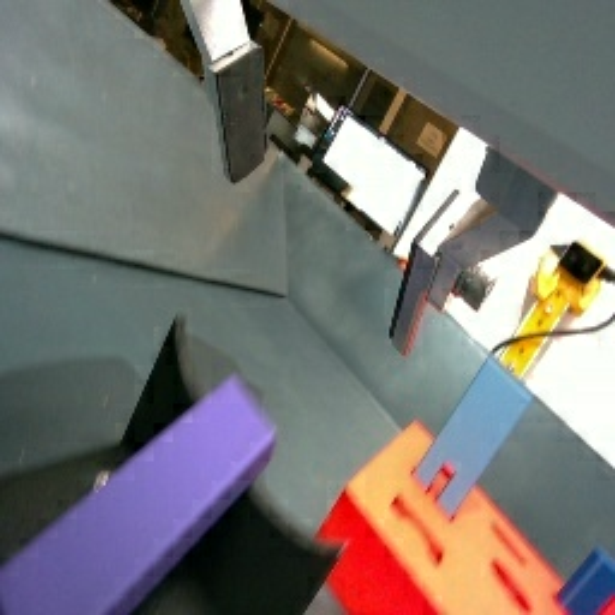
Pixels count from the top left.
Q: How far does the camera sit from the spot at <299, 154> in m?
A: 4.291
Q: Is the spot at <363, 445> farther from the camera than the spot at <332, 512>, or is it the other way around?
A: spot at <363, 445>
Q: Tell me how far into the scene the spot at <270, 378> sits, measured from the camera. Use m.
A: 0.408
